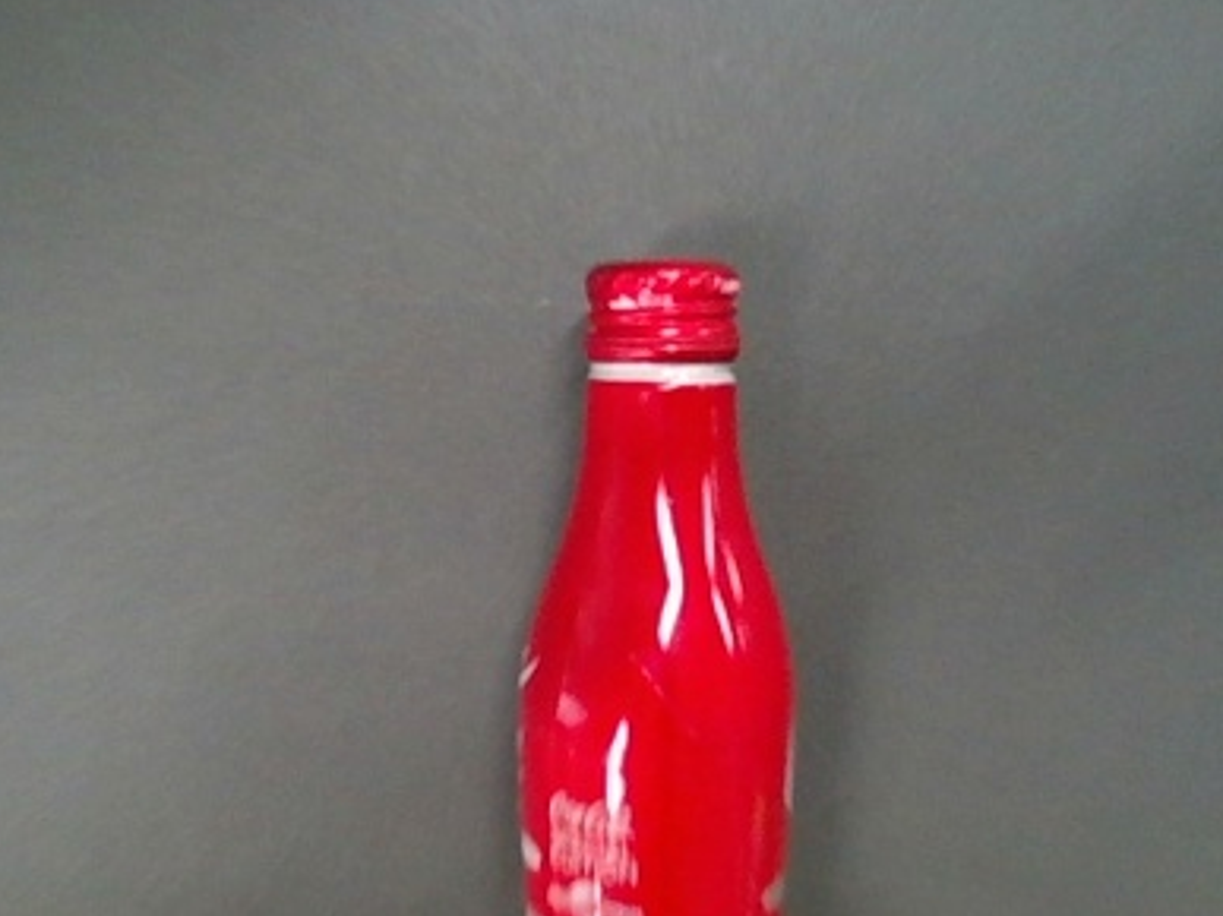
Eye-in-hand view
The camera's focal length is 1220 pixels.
Query: Judging by the image, how wide do you think the ribbed red cap near (658, 307) is (centimetres)?
Result: My estimate is 2.4 cm.
Query: Checking: how far is the bottle near (652, 734) from the ribbed red cap near (658, 307) (centimetres)?
Result: Close to 7.0 cm.
Query: How far is the ribbed red cap near (658, 307) from me, looking through this camera (centimetres)?
Result: Approximately 20.1 cm.
